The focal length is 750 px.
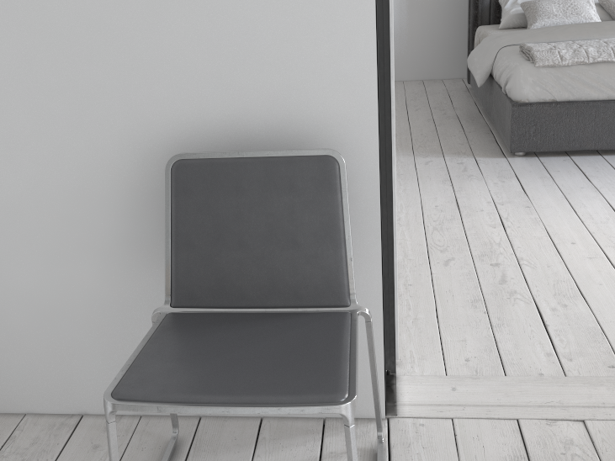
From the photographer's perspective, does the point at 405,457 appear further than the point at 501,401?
No

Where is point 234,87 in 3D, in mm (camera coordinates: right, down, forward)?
(-174, -341, 1763)

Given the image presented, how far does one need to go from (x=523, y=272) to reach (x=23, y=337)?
1801mm

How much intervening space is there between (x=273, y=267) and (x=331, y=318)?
7.1 inches

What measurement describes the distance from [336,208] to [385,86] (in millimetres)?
435

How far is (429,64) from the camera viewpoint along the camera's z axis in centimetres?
658

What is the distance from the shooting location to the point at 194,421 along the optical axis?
2.10 meters

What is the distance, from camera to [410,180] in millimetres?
3989

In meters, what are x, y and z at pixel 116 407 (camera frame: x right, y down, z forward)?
(-0.35, 0.33, 1.39)

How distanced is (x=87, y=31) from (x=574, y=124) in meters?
3.13

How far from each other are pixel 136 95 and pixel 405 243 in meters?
1.67

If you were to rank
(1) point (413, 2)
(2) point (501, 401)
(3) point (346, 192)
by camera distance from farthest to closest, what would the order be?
(1) point (413, 2) → (2) point (501, 401) → (3) point (346, 192)

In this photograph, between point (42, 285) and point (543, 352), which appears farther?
point (543, 352)

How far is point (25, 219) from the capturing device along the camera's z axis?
1945 mm

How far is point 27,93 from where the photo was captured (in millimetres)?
1817

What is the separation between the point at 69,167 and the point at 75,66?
0.26m

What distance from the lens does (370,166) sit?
180cm

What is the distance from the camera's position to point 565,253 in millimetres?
3009

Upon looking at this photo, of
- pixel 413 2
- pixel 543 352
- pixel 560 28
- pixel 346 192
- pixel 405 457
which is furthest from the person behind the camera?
pixel 413 2

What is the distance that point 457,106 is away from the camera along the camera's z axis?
5.58 meters

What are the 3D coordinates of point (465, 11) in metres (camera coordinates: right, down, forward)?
(1.36, -1.89, 6.39)

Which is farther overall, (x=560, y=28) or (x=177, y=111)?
(x=560, y=28)

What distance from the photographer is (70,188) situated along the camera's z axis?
6.24ft
